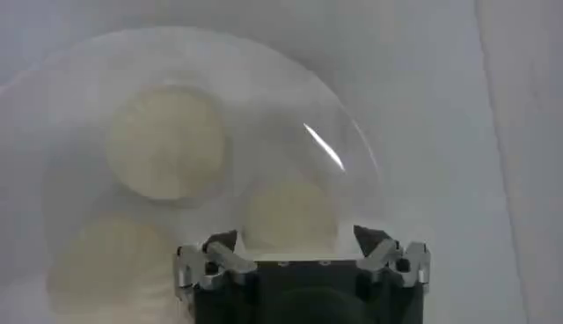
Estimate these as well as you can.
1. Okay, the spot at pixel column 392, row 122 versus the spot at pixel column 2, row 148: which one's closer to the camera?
the spot at pixel column 2, row 148
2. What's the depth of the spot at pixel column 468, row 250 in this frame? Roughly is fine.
roughly 12 inches
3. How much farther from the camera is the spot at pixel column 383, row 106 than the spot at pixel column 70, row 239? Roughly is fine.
roughly 3 inches
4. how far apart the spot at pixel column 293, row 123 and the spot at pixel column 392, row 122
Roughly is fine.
roughly 4 inches
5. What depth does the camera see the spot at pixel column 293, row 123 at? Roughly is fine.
roughly 9 inches
